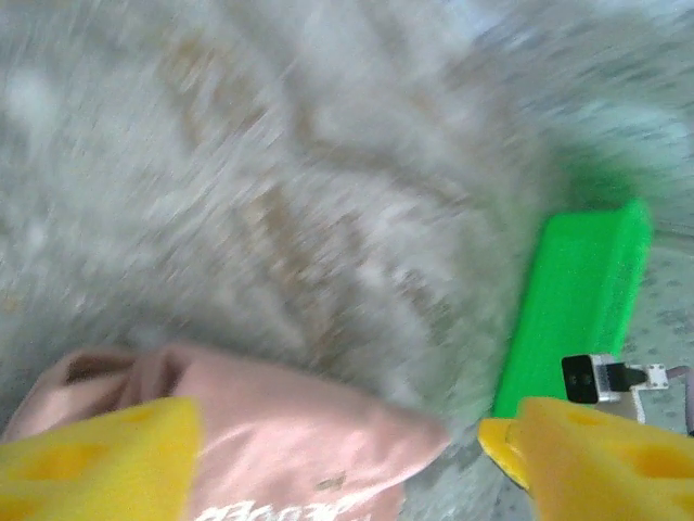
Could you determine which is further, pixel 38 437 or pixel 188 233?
pixel 188 233

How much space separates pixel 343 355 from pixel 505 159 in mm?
267

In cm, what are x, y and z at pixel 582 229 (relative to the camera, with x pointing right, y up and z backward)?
(28.8, 3.9, -52.8)

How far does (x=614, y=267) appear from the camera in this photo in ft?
1.616

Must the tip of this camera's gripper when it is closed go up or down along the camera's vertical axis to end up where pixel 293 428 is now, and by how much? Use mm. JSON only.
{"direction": "down", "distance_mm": 41}

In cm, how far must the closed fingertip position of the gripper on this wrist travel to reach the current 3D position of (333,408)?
12.8

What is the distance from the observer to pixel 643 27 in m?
0.266

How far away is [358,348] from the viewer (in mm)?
316

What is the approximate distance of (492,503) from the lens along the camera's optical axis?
701mm

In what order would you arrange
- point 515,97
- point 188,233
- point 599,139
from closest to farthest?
point 188,233, point 515,97, point 599,139

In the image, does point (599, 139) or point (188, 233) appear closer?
point (188, 233)

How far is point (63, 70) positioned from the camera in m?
0.147

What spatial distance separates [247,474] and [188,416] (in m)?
0.119

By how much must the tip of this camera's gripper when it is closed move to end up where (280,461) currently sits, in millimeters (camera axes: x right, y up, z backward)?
(-35, -60, -108)

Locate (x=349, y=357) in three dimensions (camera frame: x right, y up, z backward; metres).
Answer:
(-0.002, -0.070, -0.311)

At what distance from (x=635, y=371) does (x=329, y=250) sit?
0.273m

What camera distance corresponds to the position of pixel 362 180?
0.908 feet

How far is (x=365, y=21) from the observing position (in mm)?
246

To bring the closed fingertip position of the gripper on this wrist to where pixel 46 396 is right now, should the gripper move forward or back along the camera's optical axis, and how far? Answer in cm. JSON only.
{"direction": "forward", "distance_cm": 5.0}

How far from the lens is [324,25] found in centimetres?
22.5

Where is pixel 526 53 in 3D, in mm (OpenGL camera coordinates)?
(136, 162, -330)

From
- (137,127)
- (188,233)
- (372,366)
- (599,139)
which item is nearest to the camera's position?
(137,127)

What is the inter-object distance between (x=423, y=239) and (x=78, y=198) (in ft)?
0.814

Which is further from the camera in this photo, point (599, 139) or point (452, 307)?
point (599, 139)

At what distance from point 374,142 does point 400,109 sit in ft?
0.112

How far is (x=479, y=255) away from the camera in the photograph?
1.433 ft
